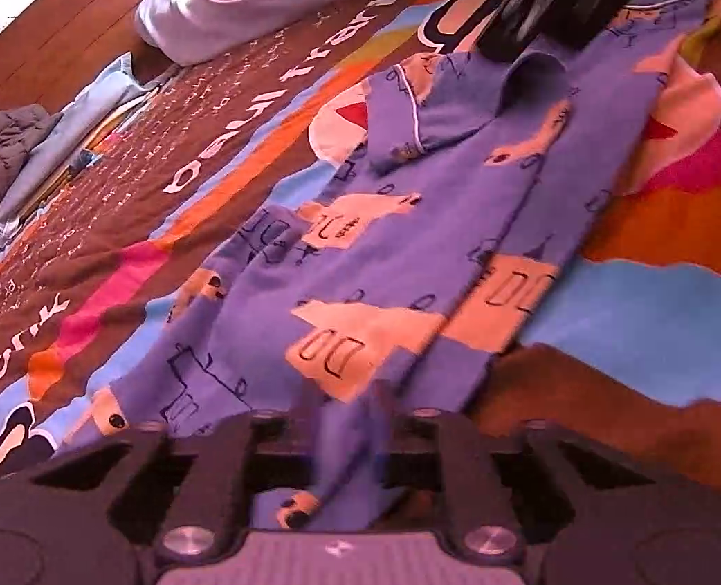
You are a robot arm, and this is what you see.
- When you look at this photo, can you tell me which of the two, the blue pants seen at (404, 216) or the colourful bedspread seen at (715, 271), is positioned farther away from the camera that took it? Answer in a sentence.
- The blue pants are the farther one.
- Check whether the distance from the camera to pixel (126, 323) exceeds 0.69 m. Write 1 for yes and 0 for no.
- 0
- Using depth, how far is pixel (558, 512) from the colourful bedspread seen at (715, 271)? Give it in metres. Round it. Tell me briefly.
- Approximately 0.10 m.
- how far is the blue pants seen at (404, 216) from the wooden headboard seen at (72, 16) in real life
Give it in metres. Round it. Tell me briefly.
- About 1.84 m, straight-line.
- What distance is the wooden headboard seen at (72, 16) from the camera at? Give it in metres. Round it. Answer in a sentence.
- The wooden headboard seen at (72, 16) sits about 1.43 m away.
